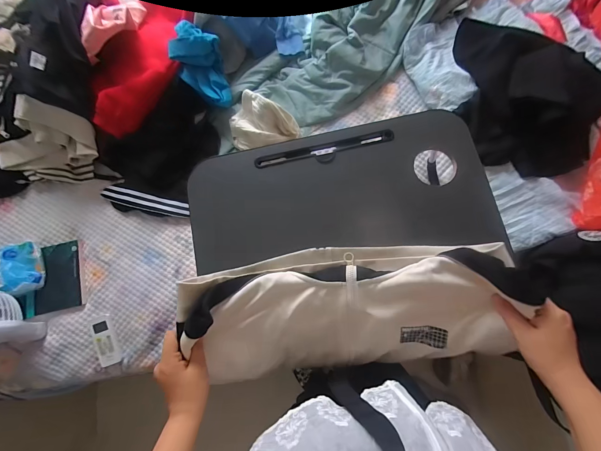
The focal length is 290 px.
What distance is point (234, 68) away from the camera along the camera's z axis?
93.2cm

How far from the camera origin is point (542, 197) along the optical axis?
766mm

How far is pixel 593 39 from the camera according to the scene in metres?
0.792

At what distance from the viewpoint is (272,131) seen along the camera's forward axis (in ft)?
2.764

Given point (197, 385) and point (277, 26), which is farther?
point (277, 26)

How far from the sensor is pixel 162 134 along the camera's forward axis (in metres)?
0.874

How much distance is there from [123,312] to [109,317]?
1.51 inches

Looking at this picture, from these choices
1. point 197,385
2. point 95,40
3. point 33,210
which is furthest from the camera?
point 33,210

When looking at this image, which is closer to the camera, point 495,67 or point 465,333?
point 465,333

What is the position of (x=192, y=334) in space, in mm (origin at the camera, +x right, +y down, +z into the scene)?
(-153, 155, 415)

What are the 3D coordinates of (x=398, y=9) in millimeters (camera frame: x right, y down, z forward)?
(291, -644, 873)

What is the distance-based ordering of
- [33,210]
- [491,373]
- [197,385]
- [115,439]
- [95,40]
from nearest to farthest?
[197,385], [95,40], [33,210], [491,373], [115,439]

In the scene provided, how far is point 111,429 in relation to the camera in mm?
1619

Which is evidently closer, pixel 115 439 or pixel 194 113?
pixel 194 113

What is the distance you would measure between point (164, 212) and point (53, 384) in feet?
1.789

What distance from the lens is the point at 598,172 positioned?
2.469 feet

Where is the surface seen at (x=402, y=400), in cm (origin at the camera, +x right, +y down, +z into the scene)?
(14.2, 24.4, 40.8)

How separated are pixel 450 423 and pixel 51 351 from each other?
0.967 meters

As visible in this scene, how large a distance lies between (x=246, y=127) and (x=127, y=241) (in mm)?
476

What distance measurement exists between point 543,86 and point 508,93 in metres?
0.073

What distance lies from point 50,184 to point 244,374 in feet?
2.728

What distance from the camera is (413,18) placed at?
2.883ft

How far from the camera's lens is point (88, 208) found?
85.3cm
